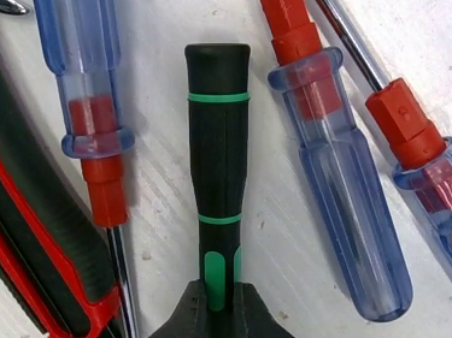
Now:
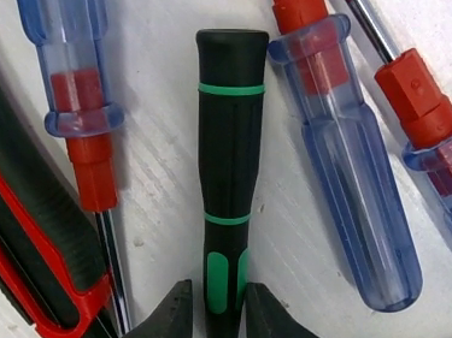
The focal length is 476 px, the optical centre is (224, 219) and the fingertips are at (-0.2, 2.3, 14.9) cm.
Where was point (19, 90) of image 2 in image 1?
[38, 115]
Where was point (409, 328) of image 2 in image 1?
out of view
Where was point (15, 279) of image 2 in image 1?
[30, 290]
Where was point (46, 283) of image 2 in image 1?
[59, 293]
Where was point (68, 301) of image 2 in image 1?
[80, 311]
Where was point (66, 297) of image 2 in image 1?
[79, 307]
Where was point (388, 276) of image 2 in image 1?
[380, 287]
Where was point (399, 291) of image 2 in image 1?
[391, 302]
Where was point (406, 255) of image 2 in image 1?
[397, 268]
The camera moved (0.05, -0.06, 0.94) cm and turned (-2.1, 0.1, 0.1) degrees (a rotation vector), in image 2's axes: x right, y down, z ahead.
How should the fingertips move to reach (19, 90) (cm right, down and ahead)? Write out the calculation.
Same point in image 1: (38, 115)
Lens distortion: small
Corrected for the turn = (38, 115) rotated by (2.1, -0.1, -0.1) degrees = (35, 97)
Disparity in x = 35 − 19 = 16 px
Pixels from centre = 35 − 224 = -189 px
Depth = (focal length × move right − pixels from centre × move ahead) ÷ disparity = (476 × 0.05 − (-189) × 0.94) ÷ 16 = (23.8 − (-177.66)) ÷ 16 = 201.46 ÷ 16 = 12.6 cm
Right of the camera = (x − centre x) × depth ÷ focal length = (19 − 224) × 12.6 ÷ 476 = -5.4 cm
Down from the camera = (y − centre y) × depth ÷ focal length = (90 − 219) × 12.6 ÷ 476 = -3.4 cm
From the fingertips = (right, down, depth) − fingertips = (-5.4, -3.4, 12.6) − (-0.2, 2.3, 14.9) = (-5.2, -5.7, -2.3) cm
Would the fingertips close on that exact spot? no
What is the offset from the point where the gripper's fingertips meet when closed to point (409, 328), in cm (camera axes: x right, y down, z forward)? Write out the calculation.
Same point in image 1: out of view, so can't triangulate
Depth ≈ 14.9 cm
Right of the camera = (x − centre x) × depth ÷ focal length = (409 − 224) × 14.9 ÷ 476 = 5.8 cm
Down from the camera = (y − centre y) × depth ÷ focal length = (328 − 219) × 14.9 ÷ 476 = 3.4 cm
From the fingertips = (right, down, depth) − fingertips = (5.8, 3.4, 14.9) − (-0.2, 2.3, 14.9) = (6.0, 1.1, 0.0) cm
Would the fingertips close on that exact spot? no
